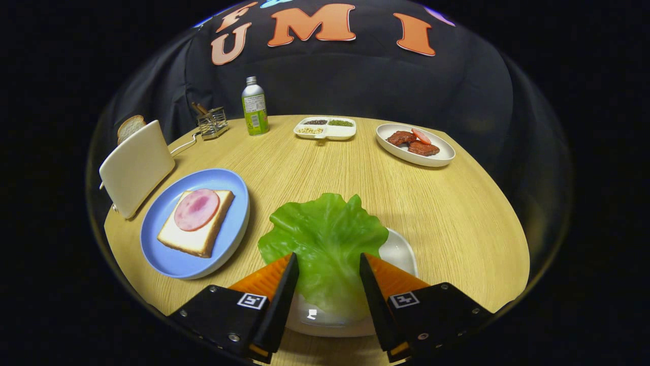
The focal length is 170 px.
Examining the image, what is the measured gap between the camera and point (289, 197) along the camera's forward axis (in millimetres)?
232

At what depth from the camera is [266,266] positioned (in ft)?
0.371

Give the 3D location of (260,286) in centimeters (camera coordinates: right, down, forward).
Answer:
(-4.5, 7.2, 8.4)

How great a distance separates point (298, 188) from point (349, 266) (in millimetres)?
154

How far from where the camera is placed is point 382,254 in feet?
0.503

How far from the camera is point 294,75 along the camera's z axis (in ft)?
1.652

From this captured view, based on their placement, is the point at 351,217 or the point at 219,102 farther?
the point at 219,102

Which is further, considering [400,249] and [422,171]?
[422,171]

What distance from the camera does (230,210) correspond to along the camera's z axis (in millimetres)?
194

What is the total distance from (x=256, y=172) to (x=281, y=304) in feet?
0.849

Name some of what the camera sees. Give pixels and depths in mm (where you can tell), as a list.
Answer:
- leafy greens (325,239): 151 mm
- ham-topped bread (195,223): 152 mm
- blue plate (223,183): 232 mm
- white tray (403,251): 146 mm
- bread slice (130,127)

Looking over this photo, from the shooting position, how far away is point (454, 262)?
0.140 meters

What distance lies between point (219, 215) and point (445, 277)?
0.283 metres

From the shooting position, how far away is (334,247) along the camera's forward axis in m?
0.146

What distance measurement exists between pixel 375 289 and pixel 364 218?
0.094 metres

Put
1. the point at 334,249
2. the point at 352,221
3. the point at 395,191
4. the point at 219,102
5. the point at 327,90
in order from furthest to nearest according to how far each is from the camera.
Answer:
the point at 219,102, the point at 327,90, the point at 395,191, the point at 352,221, the point at 334,249

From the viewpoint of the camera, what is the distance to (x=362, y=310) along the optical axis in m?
0.103

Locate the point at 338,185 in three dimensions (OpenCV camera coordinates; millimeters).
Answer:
(14, -7, 254)
